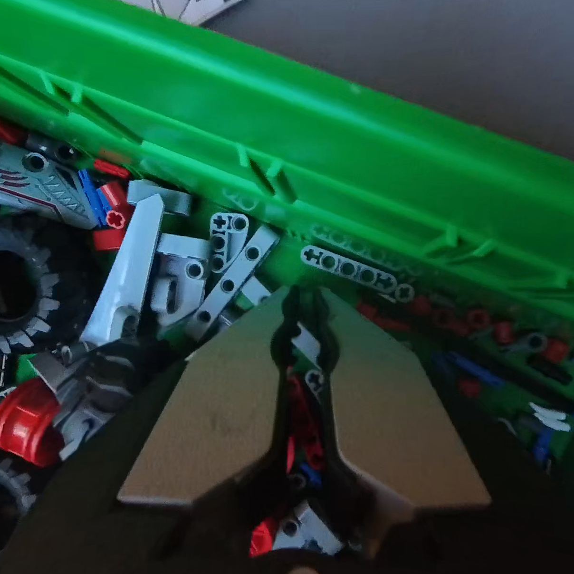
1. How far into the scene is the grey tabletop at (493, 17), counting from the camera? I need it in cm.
roughly 14.8 cm
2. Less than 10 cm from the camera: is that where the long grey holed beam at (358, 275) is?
no
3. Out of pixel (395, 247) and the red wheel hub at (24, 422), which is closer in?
pixel (395, 247)
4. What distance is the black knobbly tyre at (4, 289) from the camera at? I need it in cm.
roughly 16.9 cm
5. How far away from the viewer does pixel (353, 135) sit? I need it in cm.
roughly 6.0 cm
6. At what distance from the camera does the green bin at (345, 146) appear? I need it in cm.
roughly 6.4 cm
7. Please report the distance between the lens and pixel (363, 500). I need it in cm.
roughly 6.5 cm
